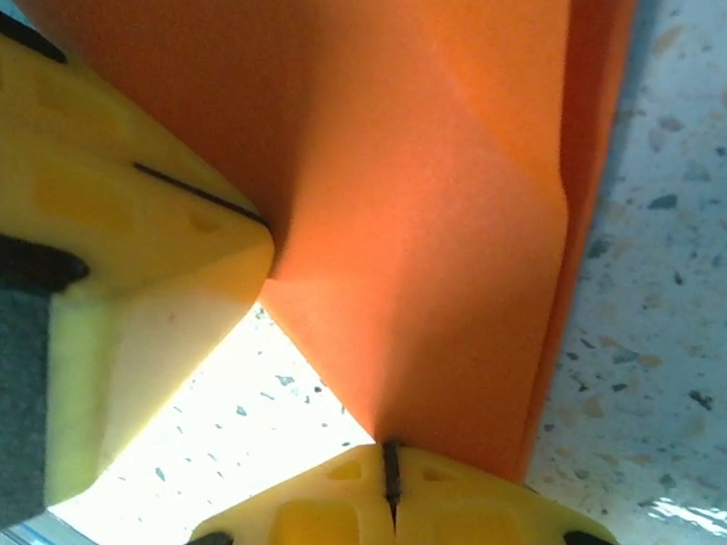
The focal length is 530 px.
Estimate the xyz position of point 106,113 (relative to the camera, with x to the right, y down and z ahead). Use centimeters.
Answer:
(-3.4, -2.1, 7.1)

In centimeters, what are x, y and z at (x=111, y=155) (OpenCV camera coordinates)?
(-2.9, -1.3, 6.2)

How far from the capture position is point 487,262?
0.064 m

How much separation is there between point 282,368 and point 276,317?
0.038 feet

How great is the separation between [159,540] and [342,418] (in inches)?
4.09

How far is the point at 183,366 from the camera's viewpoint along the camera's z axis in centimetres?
7.0

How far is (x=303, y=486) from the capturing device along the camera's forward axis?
2.93 inches

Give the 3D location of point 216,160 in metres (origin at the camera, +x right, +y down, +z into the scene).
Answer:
(-0.022, -0.016, 0.079)

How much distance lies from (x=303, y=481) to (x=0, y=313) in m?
0.047

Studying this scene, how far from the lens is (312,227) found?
76 millimetres

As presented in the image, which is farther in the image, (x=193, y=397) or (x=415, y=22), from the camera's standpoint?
(x=193, y=397)

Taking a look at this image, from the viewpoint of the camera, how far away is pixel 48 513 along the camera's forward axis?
8.02 inches

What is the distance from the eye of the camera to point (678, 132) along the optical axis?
50 millimetres

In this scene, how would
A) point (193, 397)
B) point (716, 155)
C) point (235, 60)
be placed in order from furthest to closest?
point (193, 397), point (235, 60), point (716, 155)

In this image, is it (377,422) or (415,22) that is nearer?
(415,22)

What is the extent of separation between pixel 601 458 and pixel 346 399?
4.0 centimetres

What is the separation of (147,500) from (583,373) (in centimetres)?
13.4

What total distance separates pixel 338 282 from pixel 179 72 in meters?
0.037

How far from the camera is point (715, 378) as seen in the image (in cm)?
5.9

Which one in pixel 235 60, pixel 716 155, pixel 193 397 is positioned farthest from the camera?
pixel 193 397

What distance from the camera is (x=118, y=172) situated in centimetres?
6.0

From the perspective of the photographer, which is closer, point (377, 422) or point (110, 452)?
point (110, 452)

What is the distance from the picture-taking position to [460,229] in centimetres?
6.4
